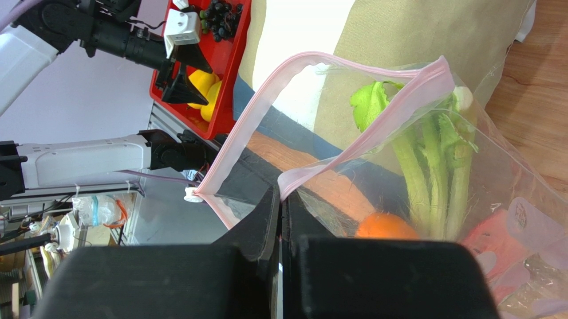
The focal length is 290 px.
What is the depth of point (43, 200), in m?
0.766
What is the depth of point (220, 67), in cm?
65.3
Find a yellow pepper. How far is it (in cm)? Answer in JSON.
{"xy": [211, 98], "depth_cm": 60.8}
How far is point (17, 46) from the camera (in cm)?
37.0
